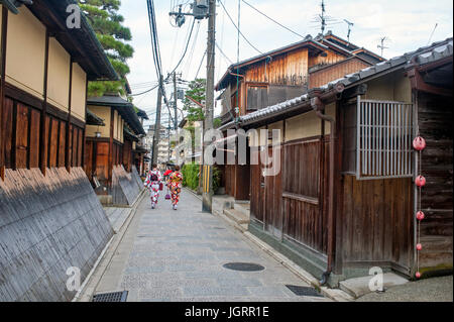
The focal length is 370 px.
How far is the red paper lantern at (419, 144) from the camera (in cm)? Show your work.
Opposite edges: (419, 135), (419, 151)
True size ≈ 23.1 cm
Size in the image = 151 - 135 = 16 px
Distance from the camera = focal length * true size / size in the image = 370 * 23.1 / 16 = 534.2 cm
